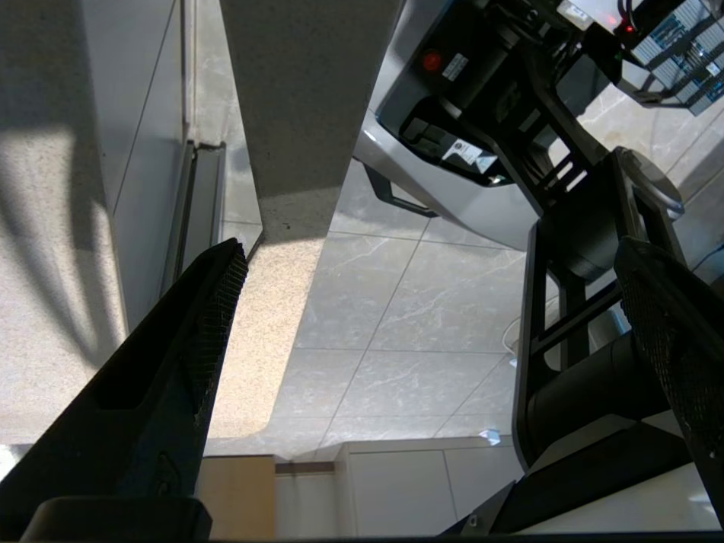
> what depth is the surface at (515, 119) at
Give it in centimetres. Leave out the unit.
76.2
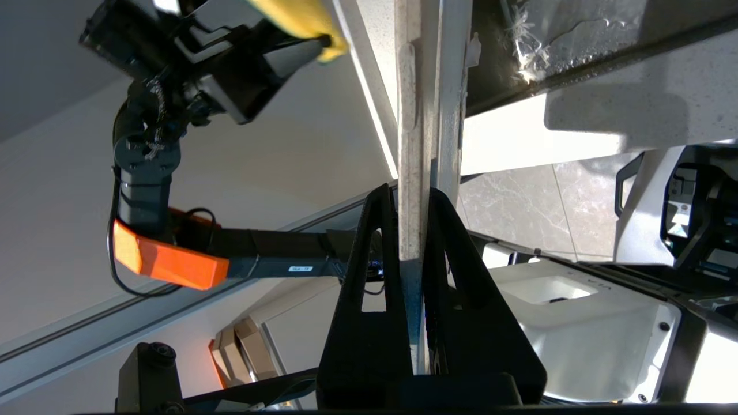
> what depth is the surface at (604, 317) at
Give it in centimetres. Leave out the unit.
36.3
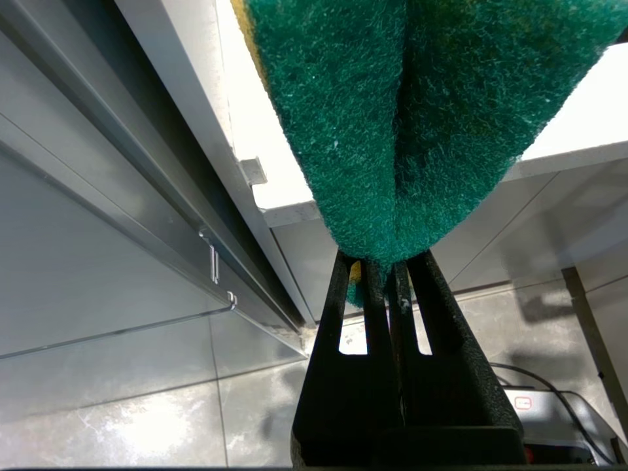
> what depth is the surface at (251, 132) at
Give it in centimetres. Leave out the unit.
38.7
